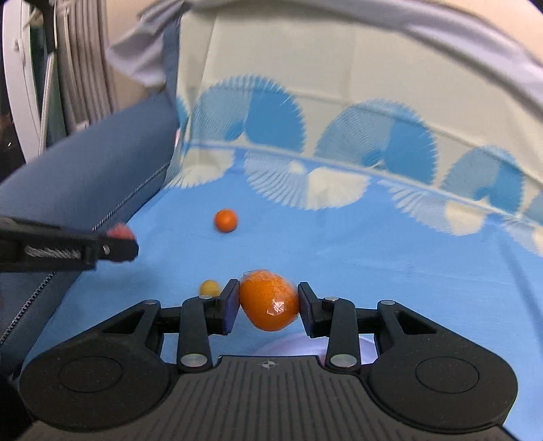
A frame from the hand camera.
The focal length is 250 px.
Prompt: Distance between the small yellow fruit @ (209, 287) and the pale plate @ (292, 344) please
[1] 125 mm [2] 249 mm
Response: 1

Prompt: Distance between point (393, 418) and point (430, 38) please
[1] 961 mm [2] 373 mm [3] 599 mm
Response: 3

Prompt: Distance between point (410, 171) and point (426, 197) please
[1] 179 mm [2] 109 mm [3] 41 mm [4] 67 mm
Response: 4

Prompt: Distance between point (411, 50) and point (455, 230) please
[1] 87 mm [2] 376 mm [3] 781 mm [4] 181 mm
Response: 2

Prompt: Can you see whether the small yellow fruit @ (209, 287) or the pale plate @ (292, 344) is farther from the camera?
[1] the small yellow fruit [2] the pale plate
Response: 1

